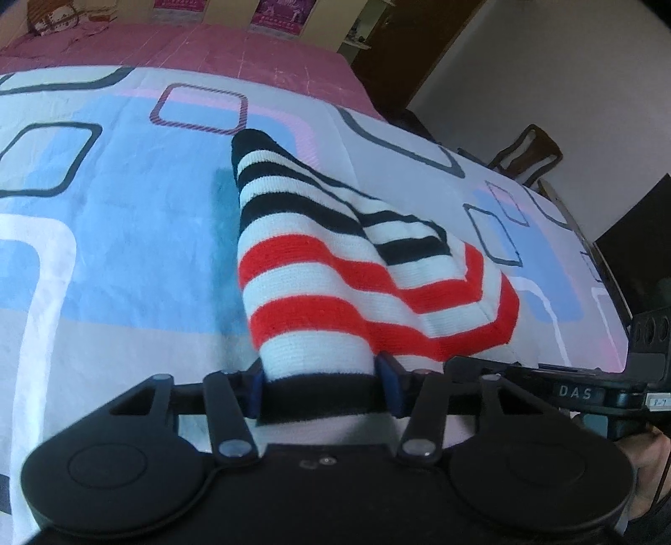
Input: Taking depth into account, what's the distance between the pink cover at x=252, y=46 and the bed sheet at x=126, y=252? (Unit: meters) Answer in a sentence.
Output: They're about 1.487 meters apart.
Input: Camera distance of the bed sheet at x=126, y=252? (Unit: meters) Tell me briefly.
Output: Somewhere near 0.172 meters.
Input: Relative to the camera, is point x=447, y=54 farther off than the pink cover at x=252, y=46?
Output: Yes
Input: Can you measure point x=434, y=400 to the garment at x=336, y=268? (Unit: meters) Answer in a sentence.
Output: My estimate is 0.097 meters.
